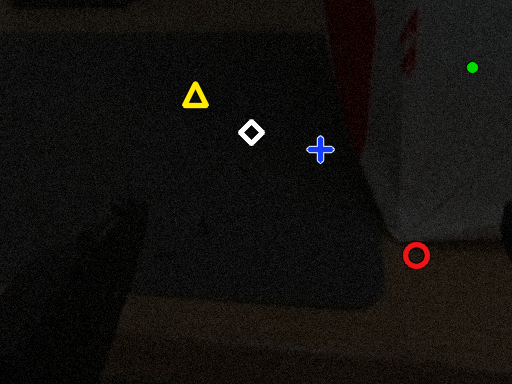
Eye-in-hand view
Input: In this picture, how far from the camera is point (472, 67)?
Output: Roughly 20.8 cm.
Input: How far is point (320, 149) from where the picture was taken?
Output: Roughly 34.0 cm.
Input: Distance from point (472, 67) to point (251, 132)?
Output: Roughly 19.4 cm.
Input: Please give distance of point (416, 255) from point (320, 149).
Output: Roughly 11.4 cm.
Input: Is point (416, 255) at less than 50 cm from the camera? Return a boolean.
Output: True
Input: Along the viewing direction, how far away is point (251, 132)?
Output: Roughly 36.7 cm.
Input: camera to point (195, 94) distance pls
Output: Roughly 43.5 cm.
